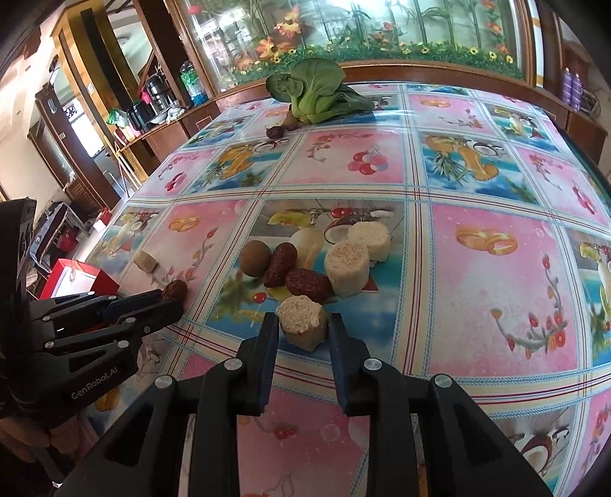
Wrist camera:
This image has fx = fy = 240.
Q: Is the brown round fruit at (255,258) nearer the camera than the surface at (294,332) is? (Y/N)
A: N
Q: Depth check: is the pale cut chunk at (303,320) in front of the surface at (218,388) from the camera's point of view? (Y/N)
A: N
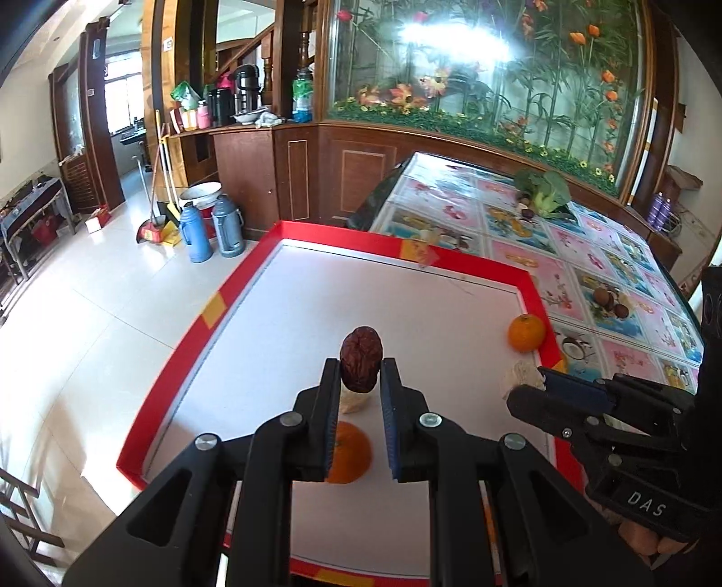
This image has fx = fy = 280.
Q: Is the wrinkled dark-red date at (361,359) nearer the camera than the white board at (406,307) is? (Y/N)
A: Y
Q: Depth check: is the surface at (504,440) in front of the surface at (508,149) from the camera's point of view? (Y/N)
A: Y
